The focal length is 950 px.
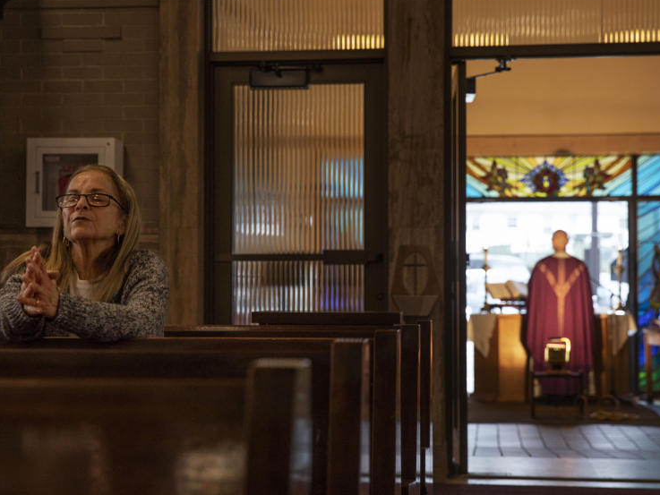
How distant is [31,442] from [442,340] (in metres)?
3.93

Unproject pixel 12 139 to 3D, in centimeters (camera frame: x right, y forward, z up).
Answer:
(-178, 532, 61)

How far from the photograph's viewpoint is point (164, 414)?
1150 millimetres

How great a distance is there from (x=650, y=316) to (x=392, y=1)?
19.9 ft

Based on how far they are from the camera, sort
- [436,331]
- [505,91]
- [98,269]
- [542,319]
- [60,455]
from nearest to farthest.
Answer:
[60,455]
[98,269]
[436,331]
[542,319]
[505,91]

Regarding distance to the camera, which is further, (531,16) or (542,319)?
(542,319)

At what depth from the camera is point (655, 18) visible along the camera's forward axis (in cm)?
505

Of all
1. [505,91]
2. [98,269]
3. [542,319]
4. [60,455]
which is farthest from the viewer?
[505,91]

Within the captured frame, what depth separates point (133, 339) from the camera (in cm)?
168

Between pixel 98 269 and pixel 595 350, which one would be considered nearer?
pixel 98 269

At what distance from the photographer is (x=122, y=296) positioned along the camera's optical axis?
247 cm

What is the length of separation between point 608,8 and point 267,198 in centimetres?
210

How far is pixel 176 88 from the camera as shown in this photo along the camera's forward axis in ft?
16.8

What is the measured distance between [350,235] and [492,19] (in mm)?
1400

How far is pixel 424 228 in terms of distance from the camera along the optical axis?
5.00 m

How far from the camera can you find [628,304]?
9.95 m

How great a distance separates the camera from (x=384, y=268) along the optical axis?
5.13 meters

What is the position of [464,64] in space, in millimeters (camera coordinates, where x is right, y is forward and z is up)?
(732, 5178, 996)

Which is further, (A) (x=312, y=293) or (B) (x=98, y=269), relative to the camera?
(A) (x=312, y=293)

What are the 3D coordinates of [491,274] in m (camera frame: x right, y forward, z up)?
(1.79, 10.58, -0.30)

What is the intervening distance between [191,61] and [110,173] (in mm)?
2665

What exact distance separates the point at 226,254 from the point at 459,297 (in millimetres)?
1304

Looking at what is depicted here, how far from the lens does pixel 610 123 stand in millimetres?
10214
